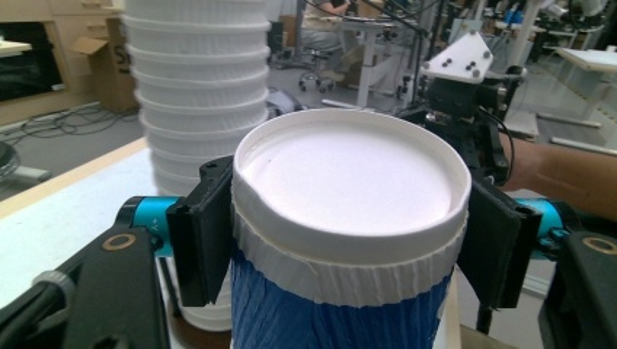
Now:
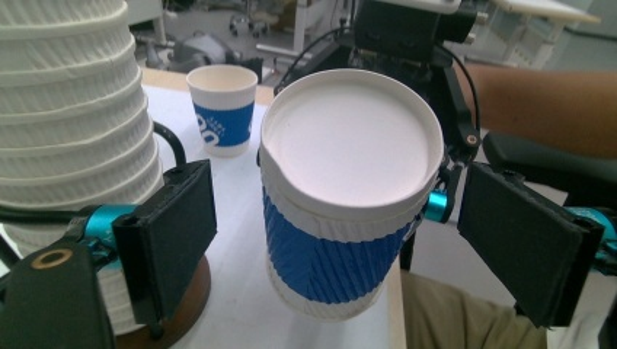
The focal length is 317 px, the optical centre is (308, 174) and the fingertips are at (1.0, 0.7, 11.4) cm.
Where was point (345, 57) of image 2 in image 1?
[423, 116]
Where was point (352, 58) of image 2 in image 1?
[428, 118]
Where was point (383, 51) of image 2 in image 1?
[445, 111]
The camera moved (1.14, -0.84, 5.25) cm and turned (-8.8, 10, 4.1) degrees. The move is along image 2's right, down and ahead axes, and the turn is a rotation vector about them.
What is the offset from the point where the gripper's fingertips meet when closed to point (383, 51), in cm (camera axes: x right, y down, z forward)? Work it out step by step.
Same point in image 1: (445, 111)
Lens distortion: small
Corrected for the turn = (445, 111) rotated by (8.8, -10, -4.1) degrees = (381, 56)
Parallax in y = 56 - 51 = 5 px, too small to triangulate
Depth ≈ 17.6 cm
Right of the camera = (x - centre x) × depth / focal length = (383 - 308) × 17.6 / 317 = 4.2 cm
Down from the camera = (y - centre y) × depth / focal length = (51 - 174) × 17.6 / 317 = -6.8 cm
Offset = (right, down, depth) - fingertips = (4.2, -6.8, 17.6) - (1.0, 0.7, 11.4) = (3.2, -7.5, 6.2) cm
Between the fingers? no
